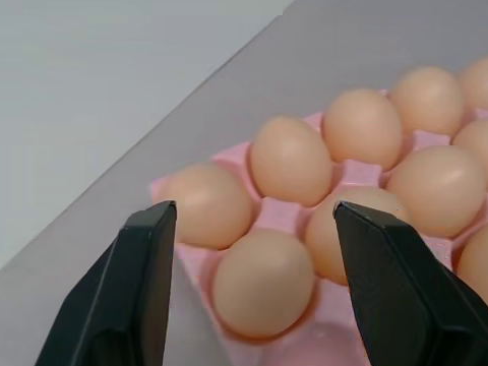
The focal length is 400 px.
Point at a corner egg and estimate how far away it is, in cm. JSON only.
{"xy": [263, 280], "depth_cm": 14.4}
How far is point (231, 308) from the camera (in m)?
0.147
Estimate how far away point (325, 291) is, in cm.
15.1
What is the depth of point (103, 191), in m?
0.222
